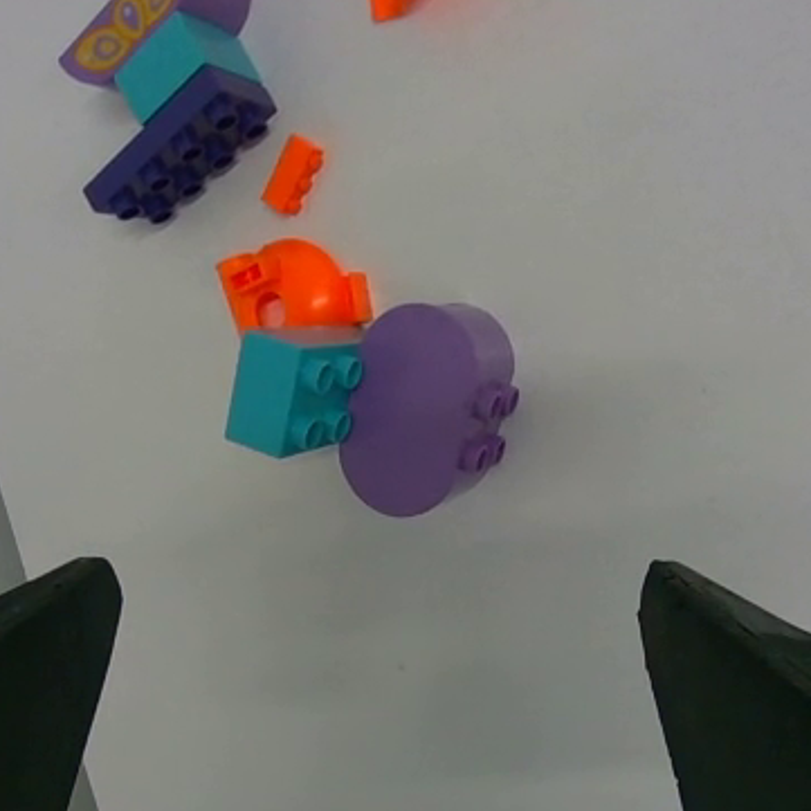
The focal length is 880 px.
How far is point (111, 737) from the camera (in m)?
0.379
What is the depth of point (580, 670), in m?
0.278
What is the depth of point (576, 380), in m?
0.264
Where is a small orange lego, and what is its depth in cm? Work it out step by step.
Pixel: (299, 160)
Edges: (276, 212), (309, 143)
Apparent size = √((309 − 276)² + (212 − 143)²) = 76 px
Actual size ≈ 2.4 cm
Distance = focal length × actual size ÷ apparent size = 880 × 2.4 ÷ 76 = 27.8 cm
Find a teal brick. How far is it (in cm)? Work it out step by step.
Pixel: (299, 374)
Edges: (293, 329), (293, 454)
Apparent size = 454 − 329 = 125 px
Actual size ≈ 3.4 cm
Distance = focal length × actual size ÷ apparent size = 880 × 3.4 ÷ 125 = 23.9 cm
